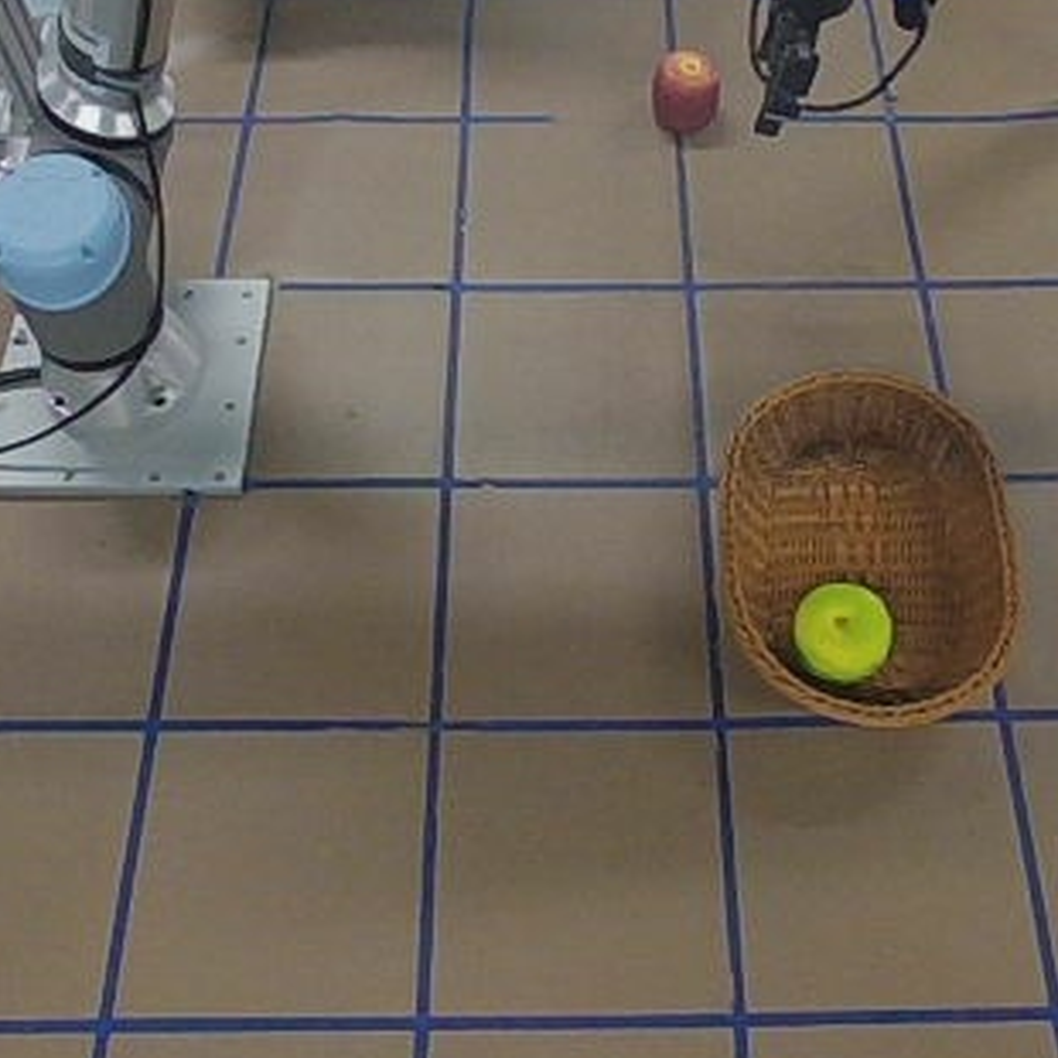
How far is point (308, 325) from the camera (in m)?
1.276
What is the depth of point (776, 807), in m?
1.025
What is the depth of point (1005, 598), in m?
1.044
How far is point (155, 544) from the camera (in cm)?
115.2
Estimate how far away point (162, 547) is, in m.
1.150
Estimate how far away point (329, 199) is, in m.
1.357
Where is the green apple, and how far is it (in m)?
(844, 633), 1.010 m
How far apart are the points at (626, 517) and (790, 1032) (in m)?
0.464
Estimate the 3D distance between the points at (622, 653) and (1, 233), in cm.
61.9
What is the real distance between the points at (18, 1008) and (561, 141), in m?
1.003
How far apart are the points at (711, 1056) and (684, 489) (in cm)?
49.5
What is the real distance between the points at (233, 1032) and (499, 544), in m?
0.460
